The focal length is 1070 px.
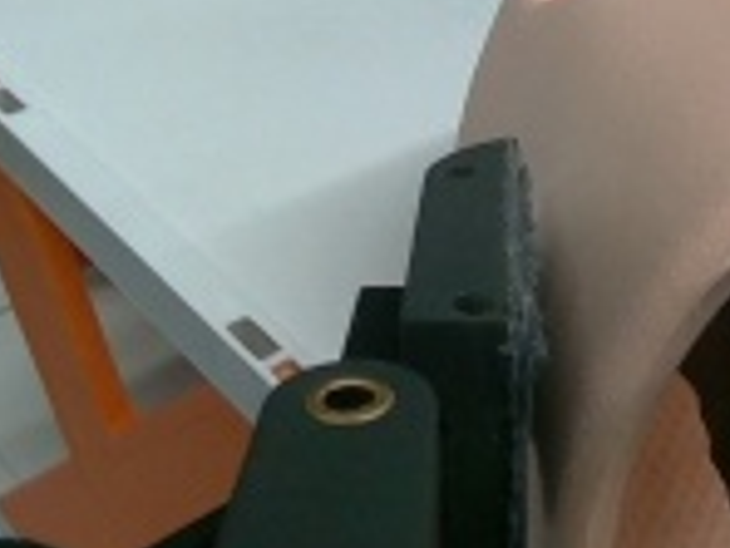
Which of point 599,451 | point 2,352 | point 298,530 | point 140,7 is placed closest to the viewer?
point 298,530

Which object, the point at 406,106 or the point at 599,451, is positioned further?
the point at 406,106

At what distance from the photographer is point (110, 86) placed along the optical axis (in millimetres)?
236

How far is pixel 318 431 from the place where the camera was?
6.9 centimetres

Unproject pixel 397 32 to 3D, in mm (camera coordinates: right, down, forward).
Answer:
(8, -61, 266)

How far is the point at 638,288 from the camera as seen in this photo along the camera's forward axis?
8.2 centimetres

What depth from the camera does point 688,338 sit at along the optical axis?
80 mm

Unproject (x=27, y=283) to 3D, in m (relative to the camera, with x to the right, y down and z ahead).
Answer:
(-0.073, 0.001, 0.249)

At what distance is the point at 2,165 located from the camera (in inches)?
8.86

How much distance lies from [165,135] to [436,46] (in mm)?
74

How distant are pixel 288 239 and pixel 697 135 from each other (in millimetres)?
127

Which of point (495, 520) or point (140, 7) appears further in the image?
point (140, 7)

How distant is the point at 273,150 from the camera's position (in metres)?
0.225

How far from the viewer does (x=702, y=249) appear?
0.255ft

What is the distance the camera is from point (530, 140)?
11.1cm

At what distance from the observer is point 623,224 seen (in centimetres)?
8.6

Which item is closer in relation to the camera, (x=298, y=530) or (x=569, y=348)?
(x=298, y=530)

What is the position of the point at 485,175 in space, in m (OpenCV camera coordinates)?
(0.011, -0.009, 0.096)

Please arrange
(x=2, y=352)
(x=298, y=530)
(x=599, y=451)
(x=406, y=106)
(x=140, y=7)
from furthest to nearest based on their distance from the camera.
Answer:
(x=2, y=352) > (x=140, y=7) > (x=406, y=106) > (x=599, y=451) > (x=298, y=530)

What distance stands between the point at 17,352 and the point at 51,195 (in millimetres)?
197
